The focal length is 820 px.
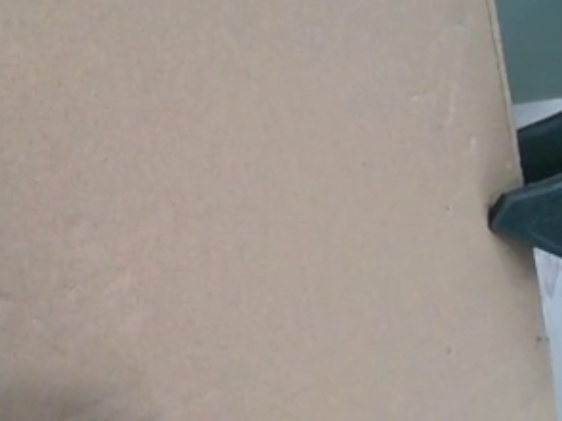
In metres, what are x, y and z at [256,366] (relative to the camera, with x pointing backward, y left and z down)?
(-0.188, 0.006, 0.036)

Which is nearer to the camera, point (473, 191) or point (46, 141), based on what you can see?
point (46, 141)

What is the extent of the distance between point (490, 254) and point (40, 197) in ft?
0.67

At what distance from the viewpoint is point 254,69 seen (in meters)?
0.20

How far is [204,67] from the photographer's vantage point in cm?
18.8

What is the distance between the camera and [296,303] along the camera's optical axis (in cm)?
20.4

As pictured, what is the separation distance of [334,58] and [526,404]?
0.539 feet

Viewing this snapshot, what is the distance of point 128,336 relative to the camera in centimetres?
15.5

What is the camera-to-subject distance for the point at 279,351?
0.20m

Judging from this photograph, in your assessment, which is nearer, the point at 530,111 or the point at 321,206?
the point at 321,206

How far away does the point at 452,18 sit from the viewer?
0.31 meters

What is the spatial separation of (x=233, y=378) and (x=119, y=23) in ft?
0.26

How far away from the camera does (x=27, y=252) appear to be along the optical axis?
0.454 ft

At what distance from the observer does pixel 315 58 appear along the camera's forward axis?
8.98 inches

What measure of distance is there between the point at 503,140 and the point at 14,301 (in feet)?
0.78

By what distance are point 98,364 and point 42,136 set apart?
1.70 inches

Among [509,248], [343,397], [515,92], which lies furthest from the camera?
[515,92]

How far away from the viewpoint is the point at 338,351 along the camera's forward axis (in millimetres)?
219

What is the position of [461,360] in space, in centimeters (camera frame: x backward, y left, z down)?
(-28.1, -5.7, 5.0)

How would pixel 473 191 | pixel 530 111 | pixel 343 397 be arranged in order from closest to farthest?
pixel 343 397 < pixel 473 191 < pixel 530 111

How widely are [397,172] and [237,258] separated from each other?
0.280ft

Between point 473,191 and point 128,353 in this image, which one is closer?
point 128,353

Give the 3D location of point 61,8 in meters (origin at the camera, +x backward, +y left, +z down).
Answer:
(-0.155, 0.042, -0.038)
